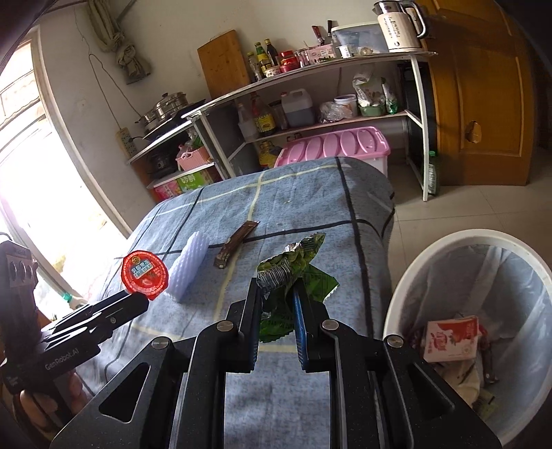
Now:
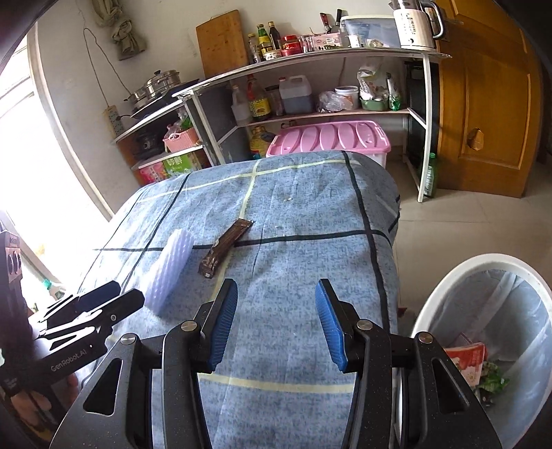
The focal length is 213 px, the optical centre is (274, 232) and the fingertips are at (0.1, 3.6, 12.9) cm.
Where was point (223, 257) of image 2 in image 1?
[234, 252]
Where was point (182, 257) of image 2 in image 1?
[199, 254]
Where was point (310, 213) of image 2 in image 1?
[305, 211]
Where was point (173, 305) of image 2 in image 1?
[192, 293]
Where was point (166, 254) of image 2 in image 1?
[186, 252]
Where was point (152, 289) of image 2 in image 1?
[174, 280]
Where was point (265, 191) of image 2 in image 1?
[268, 197]
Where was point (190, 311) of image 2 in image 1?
[206, 295]
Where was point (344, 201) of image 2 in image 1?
[334, 198]
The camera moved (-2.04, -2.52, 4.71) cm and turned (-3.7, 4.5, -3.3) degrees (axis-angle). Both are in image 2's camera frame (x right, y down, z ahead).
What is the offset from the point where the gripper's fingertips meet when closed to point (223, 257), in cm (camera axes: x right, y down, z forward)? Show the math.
Match in image 1: (234, 252)
Lens distortion: too large to triangulate
Estimated depth ≈ 24.3 cm
Right of the camera ≈ -5.9 cm
Down from the camera ≈ 3.0 cm
Offset = (right, down, depth) − fingertips = (-5.9, 3.0, 24.3) − (0.1, 3.6, 12.9) = (-6.0, -0.6, 11.4) cm
Is that point where the fingertips would close? no
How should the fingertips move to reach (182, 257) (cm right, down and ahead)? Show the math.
Match in image 1: (199, 254)
Lens distortion: too large to triangulate
Estimated depth ≈ 24.2 cm
Right of the camera ≈ -11.3 cm
Down from the camera ≈ 3.1 cm
Offset = (right, down, depth) − fingertips = (-11.3, 3.1, 24.2) − (0.1, 3.6, 12.9) = (-11.4, -0.5, 11.3) cm
Is that point where the fingertips would close? no
